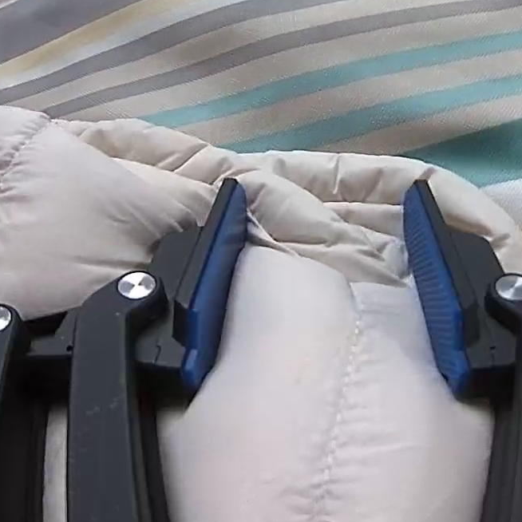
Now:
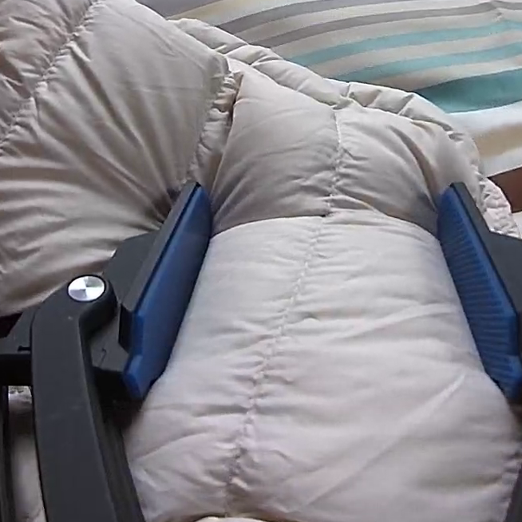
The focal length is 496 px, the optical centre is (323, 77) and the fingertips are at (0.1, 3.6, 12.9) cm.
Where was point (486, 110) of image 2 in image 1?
out of view
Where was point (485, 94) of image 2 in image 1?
out of view
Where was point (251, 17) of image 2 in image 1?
[196, 23]
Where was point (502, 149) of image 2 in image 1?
out of view
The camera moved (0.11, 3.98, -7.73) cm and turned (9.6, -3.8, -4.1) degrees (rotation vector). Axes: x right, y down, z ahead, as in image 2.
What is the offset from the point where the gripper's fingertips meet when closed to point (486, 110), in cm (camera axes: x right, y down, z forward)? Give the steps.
Same point in image 1: out of view, so can't triangulate
Estimated depth ≈ 19.4 cm
Right of the camera ≈ 6.7 cm
Down from the camera ≈ 1.4 cm
Offset = (right, down, depth) - fingertips = (6.7, 1.4, 19.4) - (0.1, 3.6, 12.9) = (6.6, -2.2, 6.5) cm
Would closing now pinch that exact spot? no
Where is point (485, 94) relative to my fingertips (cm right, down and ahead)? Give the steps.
Same point in image 1: out of view, so can't triangulate
Estimated depth ≈ 20.0 cm
Right of the camera ≈ 6.8 cm
Down from the camera ≈ 0.7 cm
Offset = (right, down, depth) - fingertips = (6.8, 0.7, 20.0) - (0.1, 3.6, 12.9) = (6.7, -2.9, 7.1) cm
Would closing now pinch that exact spot? no
